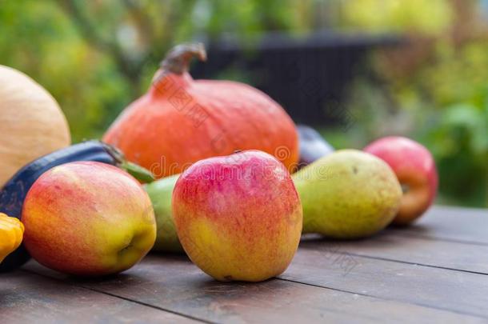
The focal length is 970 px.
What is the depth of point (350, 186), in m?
0.720
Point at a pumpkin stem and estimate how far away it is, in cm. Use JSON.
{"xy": [182, 57], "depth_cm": 80.3}
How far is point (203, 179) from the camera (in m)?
0.603
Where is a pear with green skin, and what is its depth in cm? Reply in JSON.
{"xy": [348, 194], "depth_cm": 71.9}
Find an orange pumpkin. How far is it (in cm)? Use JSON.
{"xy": [199, 119], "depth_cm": 78.9}
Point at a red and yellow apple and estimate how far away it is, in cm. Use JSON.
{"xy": [87, 219], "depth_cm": 60.7}
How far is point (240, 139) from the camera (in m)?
0.789
